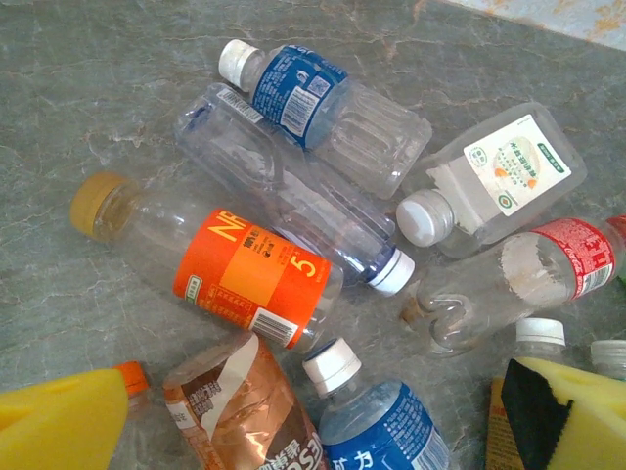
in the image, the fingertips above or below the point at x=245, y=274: Below.
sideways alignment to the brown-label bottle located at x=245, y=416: 3.2 cm to the left.
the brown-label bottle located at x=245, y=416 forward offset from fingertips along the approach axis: 5.8 cm.
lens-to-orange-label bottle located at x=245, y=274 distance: 20.5 cm.
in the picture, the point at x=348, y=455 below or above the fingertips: Below.
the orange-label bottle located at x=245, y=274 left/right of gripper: Left.
